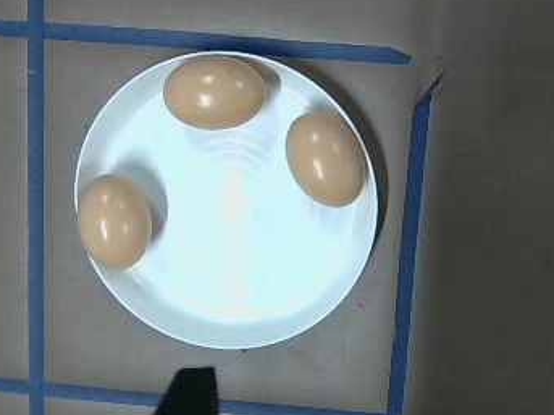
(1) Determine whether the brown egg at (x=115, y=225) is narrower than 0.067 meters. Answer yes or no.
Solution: yes
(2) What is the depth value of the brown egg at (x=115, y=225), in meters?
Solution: Depth: 0.437 meters.
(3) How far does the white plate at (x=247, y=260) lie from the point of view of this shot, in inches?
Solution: I'd say 18.4 inches.
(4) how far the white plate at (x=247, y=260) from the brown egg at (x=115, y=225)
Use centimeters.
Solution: They're about 8.3 centimeters apart.
